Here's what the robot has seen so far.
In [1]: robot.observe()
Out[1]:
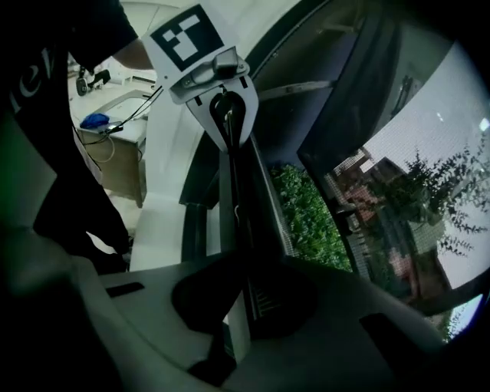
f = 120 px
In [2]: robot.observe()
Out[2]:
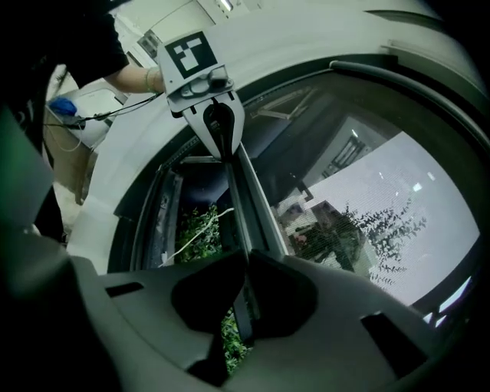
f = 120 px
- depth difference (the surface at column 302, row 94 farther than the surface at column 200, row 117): 147 mm
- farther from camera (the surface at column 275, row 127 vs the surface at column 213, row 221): The surface at column 213, row 221
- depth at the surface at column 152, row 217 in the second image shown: 280 mm
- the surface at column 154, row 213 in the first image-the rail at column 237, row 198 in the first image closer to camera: The rail at column 237, row 198 in the first image
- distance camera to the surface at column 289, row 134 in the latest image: 403 mm
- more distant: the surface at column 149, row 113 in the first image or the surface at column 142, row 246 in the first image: The surface at column 142, row 246 in the first image
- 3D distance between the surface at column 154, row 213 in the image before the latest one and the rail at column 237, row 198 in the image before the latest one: 775 mm
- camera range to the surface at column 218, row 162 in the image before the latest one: 537 mm
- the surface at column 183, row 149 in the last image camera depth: 369 mm
